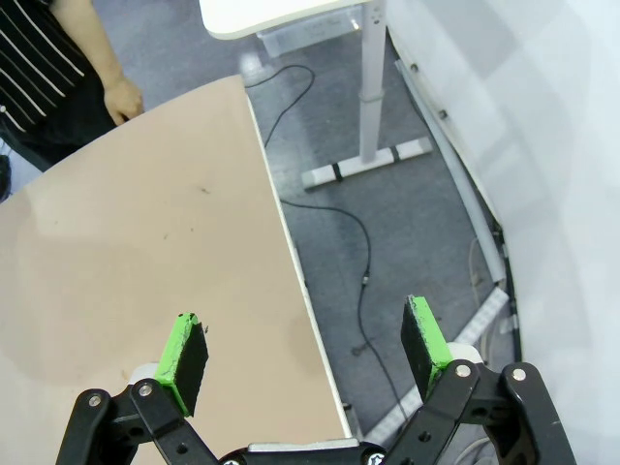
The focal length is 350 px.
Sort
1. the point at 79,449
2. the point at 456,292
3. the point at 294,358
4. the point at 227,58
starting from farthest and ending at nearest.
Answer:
the point at 227,58 → the point at 456,292 → the point at 294,358 → the point at 79,449

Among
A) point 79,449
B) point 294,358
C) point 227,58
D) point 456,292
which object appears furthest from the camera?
point 227,58

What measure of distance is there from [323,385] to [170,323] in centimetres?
17.8

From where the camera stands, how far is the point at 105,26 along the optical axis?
189.3cm

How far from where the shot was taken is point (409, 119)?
1.397 m

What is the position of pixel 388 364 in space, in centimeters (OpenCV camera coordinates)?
(28.4, 45.5, 119.5)

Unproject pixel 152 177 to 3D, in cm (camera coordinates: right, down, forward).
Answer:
(-20.1, -7.8, 40.9)

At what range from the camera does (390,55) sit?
149.9 centimetres

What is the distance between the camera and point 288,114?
4.805 ft

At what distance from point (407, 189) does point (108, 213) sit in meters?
1.154

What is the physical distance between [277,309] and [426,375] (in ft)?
0.861

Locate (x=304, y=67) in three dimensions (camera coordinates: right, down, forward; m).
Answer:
(-0.028, -0.819, 1.530)

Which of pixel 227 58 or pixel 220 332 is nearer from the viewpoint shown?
pixel 220 332

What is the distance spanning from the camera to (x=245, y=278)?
1.193ft

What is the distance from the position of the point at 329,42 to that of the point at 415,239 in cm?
106.5

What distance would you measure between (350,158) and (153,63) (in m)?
1.286

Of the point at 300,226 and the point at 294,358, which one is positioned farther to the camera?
the point at 300,226

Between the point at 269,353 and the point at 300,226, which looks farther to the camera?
the point at 300,226

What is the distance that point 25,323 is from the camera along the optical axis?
377 millimetres

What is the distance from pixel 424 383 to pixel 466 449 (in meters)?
1.407

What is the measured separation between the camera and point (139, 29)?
5.922 ft

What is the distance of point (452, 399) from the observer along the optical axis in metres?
0.078

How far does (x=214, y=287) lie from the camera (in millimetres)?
364
